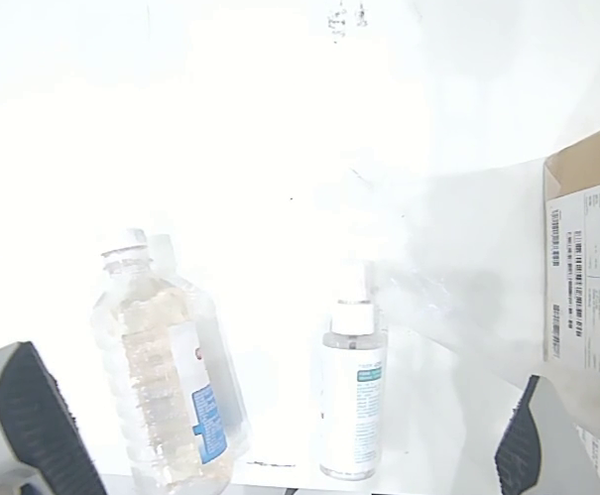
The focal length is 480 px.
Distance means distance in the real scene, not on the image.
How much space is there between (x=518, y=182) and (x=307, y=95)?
144mm

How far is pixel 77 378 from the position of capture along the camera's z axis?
13.77 inches

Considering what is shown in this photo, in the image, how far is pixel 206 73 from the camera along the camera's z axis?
340 mm

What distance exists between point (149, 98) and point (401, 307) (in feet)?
0.724

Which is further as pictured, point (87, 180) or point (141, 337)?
point (87, 180)

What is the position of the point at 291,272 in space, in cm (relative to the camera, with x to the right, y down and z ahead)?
(-0.6, 1.7, 33.0)

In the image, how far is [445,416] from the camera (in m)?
0.316

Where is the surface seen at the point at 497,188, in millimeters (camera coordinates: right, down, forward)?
(125, -36, 316)

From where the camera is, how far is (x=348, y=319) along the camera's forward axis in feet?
0.983

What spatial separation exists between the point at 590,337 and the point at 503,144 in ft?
0.443

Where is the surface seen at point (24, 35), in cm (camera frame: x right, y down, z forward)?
(-19.3, -14.7, 35.7)

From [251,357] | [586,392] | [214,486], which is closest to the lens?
[586,392]

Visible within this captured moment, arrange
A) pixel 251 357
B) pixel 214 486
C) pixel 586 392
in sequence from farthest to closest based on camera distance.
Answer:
1. pixel 251 357
2. pixel 214 486
3. pixel 586 392

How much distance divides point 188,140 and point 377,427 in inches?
9.04

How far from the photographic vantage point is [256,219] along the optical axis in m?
0.334

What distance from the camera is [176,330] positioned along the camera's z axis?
11.46 inches

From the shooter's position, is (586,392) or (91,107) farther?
(91,107)

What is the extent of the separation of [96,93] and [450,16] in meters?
0.236

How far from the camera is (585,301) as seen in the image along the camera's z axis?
243 millimetres

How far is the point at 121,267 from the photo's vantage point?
300mm

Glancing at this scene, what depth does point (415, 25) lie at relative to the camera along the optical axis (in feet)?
1.066

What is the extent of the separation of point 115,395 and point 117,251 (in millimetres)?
89

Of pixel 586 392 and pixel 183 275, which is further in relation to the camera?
pixel 183 275
